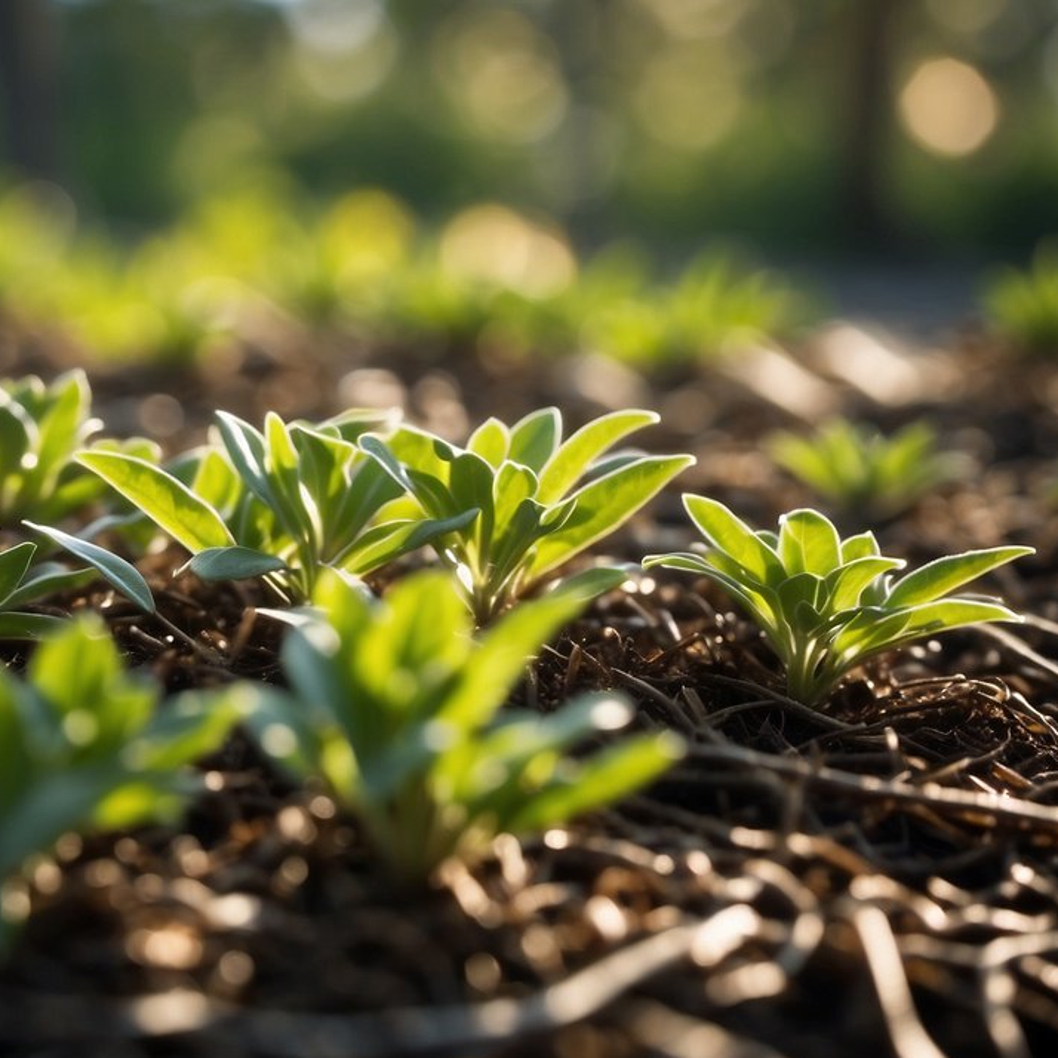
Question: Taking depth into account, what's the distance between the young plant sprout at (440, 723) and the dry stick at (369, 1027)? Roughly is fine.
Answer: 6 centimetres

